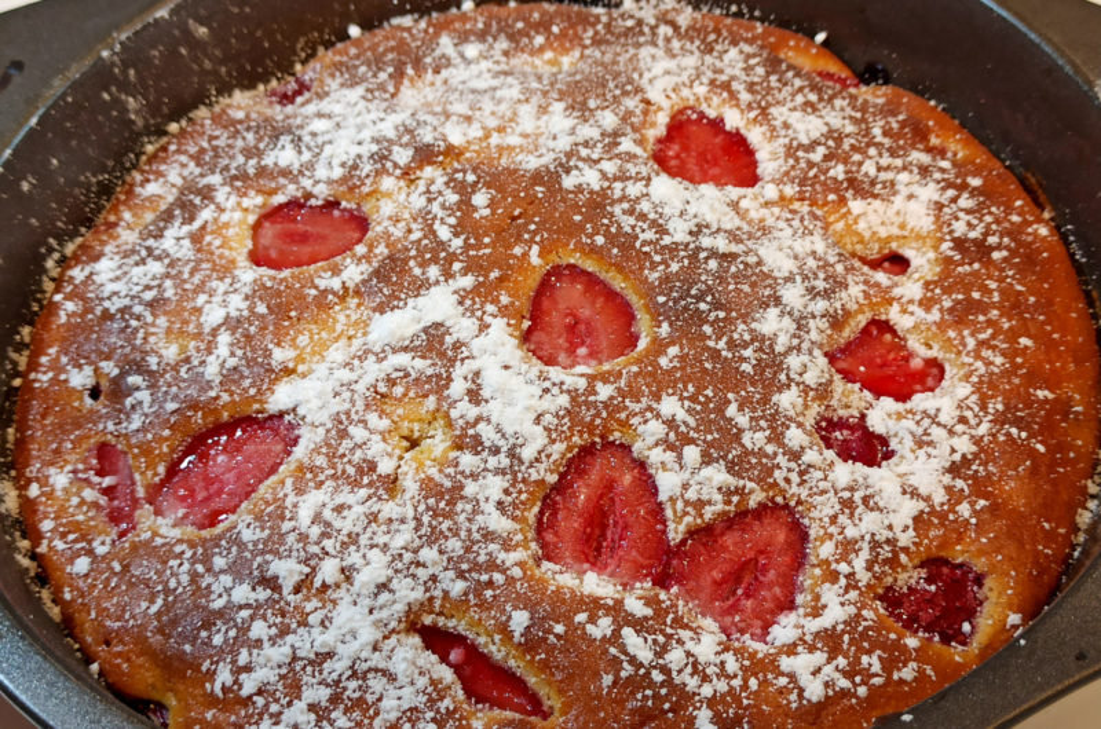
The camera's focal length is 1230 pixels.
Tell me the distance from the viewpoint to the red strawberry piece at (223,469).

27.1 cm

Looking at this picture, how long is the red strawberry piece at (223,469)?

3.6 cm

